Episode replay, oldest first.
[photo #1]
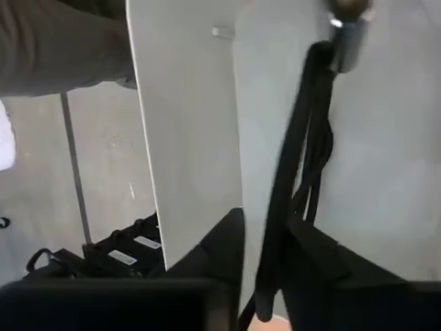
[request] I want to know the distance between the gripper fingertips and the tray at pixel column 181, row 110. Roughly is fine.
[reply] 82 mm
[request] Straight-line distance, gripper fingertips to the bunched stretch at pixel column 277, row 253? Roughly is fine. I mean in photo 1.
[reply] 22 mm
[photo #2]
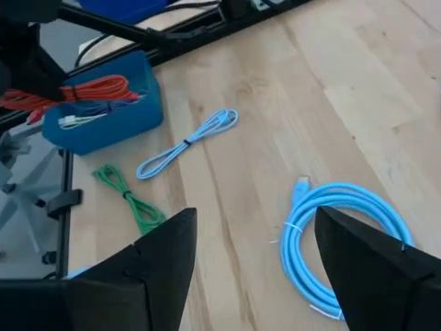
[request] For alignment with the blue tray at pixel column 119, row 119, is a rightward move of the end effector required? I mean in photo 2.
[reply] No
